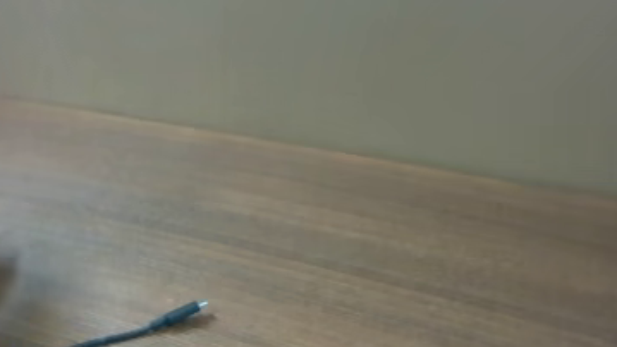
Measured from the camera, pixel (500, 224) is 508 mm away.
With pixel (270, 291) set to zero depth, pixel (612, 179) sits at 154 mm.
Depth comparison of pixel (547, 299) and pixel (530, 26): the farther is pixel (530, 26).
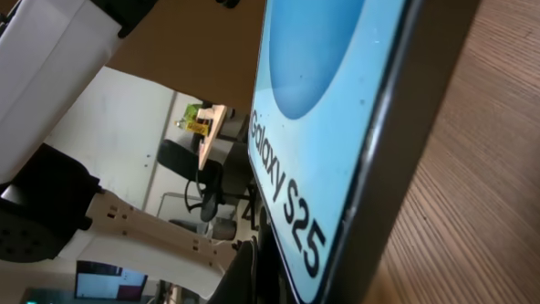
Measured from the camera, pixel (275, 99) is 69 mm away.
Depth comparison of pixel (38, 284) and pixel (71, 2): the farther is pixel (38, 284).
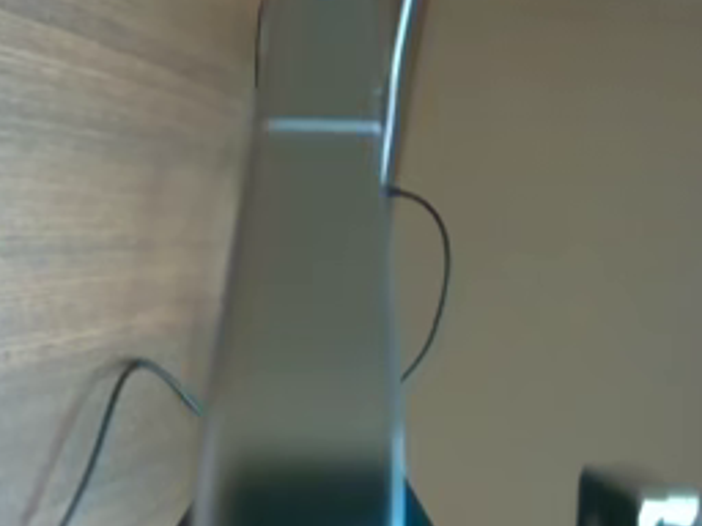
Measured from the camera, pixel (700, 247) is 948 mm away.
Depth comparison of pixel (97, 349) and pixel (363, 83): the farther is pixel (97, 349).
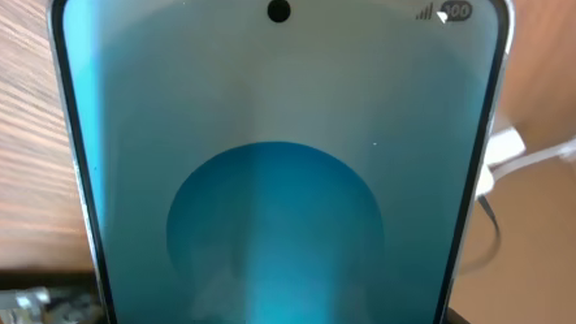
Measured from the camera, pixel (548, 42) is 328 mm away.
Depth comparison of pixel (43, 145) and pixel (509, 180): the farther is pixel (509, 180).
